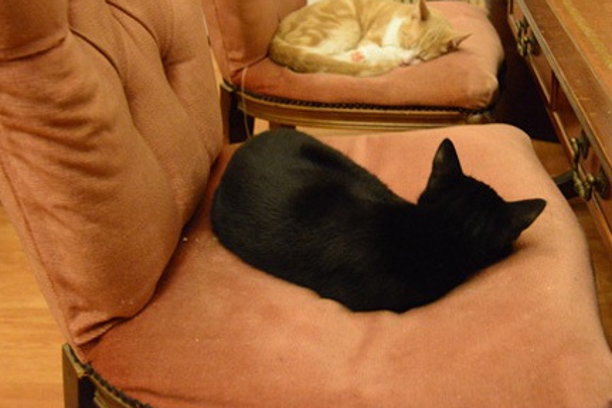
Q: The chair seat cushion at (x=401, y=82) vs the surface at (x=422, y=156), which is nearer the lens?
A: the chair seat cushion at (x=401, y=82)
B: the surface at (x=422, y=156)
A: B
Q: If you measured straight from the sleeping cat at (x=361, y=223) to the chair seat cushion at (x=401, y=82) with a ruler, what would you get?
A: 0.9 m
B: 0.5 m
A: B
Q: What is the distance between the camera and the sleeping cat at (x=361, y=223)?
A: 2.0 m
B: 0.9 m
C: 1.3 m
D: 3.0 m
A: C
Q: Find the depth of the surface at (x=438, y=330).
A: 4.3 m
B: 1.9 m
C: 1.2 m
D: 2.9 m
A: C
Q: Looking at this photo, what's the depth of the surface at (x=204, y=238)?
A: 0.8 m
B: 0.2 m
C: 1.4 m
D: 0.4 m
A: C
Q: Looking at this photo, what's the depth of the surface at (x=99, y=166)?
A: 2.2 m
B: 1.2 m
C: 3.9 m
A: B
